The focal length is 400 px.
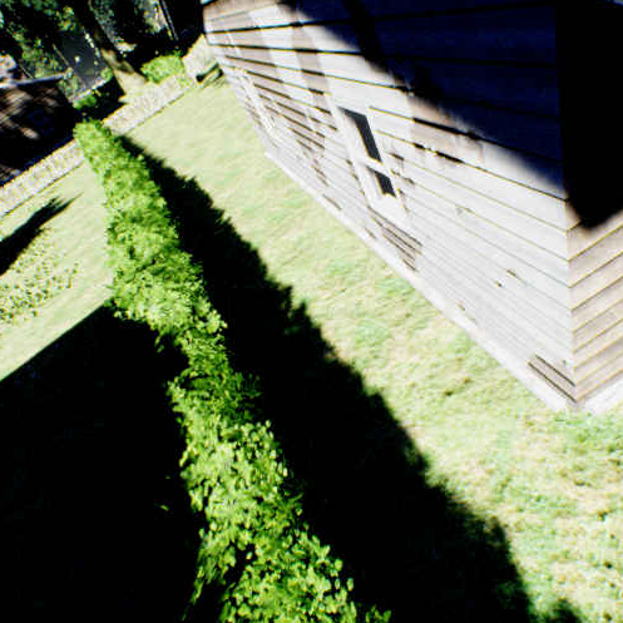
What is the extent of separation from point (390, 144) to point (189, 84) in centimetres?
2741

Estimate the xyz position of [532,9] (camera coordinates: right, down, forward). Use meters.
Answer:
(0.92, -1.26, 1.61)

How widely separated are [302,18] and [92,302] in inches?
343

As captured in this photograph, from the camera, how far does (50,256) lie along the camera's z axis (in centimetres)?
1430

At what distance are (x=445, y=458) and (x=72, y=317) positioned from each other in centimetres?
944

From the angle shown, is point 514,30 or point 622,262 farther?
point 622,262

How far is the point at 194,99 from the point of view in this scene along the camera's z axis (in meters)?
23.5

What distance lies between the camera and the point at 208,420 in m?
3.16

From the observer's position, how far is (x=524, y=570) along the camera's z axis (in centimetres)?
320

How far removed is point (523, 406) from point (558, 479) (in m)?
0.69

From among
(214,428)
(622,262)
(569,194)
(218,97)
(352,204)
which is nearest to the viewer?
(569,194)

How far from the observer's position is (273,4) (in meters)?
4.08

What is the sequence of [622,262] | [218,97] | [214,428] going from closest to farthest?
[622,262] → [214,428] → [218,97]

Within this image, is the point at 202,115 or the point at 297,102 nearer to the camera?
the point at 297,102

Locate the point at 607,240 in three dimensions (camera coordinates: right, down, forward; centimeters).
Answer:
(180, -44, 245)

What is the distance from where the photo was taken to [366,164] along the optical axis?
4.51m

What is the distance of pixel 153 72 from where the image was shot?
29.6 meters

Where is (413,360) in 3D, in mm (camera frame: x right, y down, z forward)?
(1203, 568, 4835)

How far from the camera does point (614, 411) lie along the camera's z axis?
3.61 m

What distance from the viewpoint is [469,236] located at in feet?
11.0

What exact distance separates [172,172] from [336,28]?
13197mm

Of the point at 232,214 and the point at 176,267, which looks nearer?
the point at 176,267

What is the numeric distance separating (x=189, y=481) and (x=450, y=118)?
120 inches
